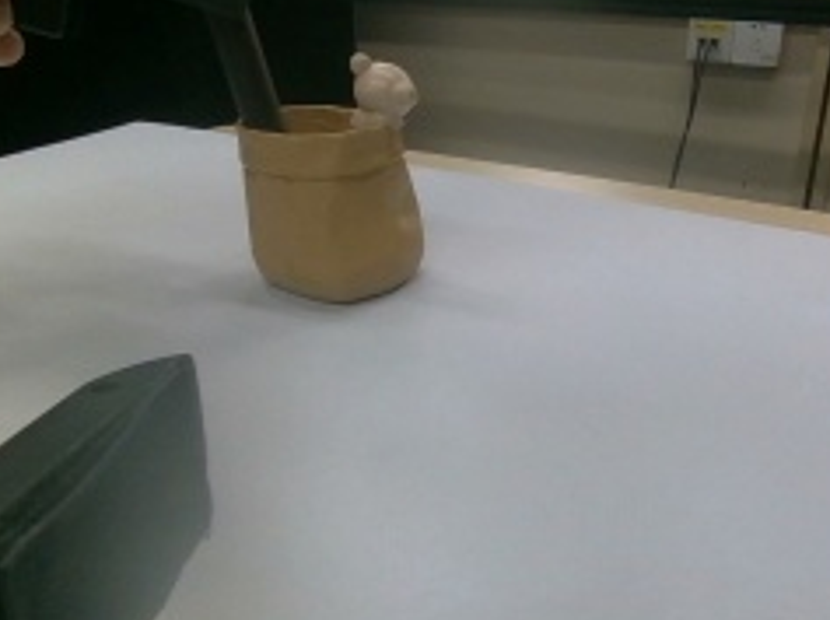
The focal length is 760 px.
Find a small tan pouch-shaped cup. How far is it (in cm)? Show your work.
Position in the image: (330, 197)
Edges: (251, 211), (414, 193)
Size in pixels = √((414 - 251)² + (211 - 193)²) = 164 px
Real size ≈ 7.6 cm
Depth = focal length × real size / size in pixels = 760 × 7.6 / 164 = 35.2 cm
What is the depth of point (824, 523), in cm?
22.2
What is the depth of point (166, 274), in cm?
38.9
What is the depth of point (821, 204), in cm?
147.5
